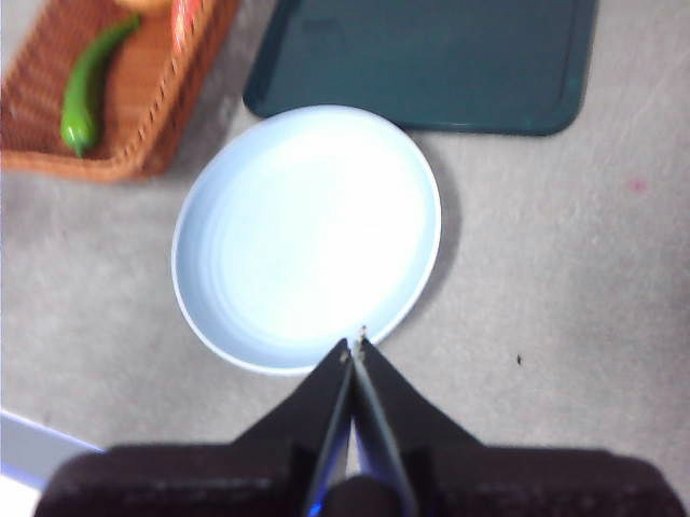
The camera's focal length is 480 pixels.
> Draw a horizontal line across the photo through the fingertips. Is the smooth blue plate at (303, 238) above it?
yes
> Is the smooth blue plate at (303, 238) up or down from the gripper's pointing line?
down
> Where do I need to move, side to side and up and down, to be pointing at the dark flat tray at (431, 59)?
6.0 centimeters right and 7.8 centimeters up
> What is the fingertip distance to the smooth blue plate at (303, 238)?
approx. 24.6 centimeters
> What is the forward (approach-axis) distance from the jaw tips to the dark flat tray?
approx. 30.3 centimeters
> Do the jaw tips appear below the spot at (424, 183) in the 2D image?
yes
